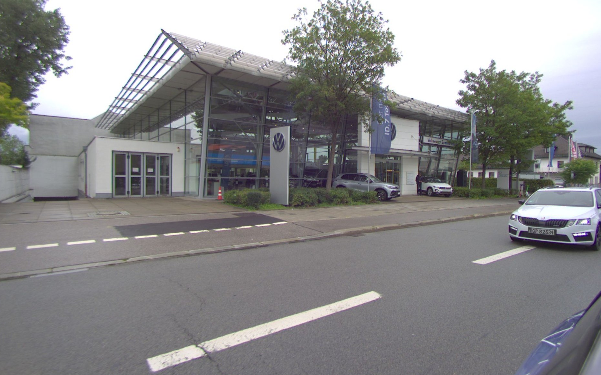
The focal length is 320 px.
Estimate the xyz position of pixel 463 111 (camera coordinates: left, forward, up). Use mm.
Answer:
(-14089, 27855, 6381)

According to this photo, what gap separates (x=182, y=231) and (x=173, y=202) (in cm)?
751

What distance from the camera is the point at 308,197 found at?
15654 millimetres

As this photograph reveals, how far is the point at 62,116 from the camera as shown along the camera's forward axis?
1500 inches

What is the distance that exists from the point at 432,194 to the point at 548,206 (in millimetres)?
18230

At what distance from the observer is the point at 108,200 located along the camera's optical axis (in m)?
16.4

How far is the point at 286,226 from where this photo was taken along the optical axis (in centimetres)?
1019

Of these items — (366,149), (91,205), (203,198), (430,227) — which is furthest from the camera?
(366,149)

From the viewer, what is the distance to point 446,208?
56.2 ft

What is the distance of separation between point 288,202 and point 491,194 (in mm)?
20861

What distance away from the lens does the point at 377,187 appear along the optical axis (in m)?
20.4

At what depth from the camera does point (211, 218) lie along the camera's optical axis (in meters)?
10.9

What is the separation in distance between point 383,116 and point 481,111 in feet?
50.4

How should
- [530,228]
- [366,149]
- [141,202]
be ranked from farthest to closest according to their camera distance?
[366,149]
[141,202]
[530,228]

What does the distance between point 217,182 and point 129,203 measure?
6.89 meters

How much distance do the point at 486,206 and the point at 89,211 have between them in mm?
20251

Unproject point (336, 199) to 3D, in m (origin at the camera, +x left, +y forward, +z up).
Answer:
(-1.94, 17.11, -0.60)

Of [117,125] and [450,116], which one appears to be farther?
[117,125]

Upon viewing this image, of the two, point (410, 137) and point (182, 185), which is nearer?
point (182, 185)

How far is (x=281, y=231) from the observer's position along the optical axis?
9.54 meters

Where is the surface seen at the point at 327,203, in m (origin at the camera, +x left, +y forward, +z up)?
(-1.42, 16.57, -0.80)

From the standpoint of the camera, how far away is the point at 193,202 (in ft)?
52.5

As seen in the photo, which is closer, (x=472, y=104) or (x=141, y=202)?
(x=141, y=202)
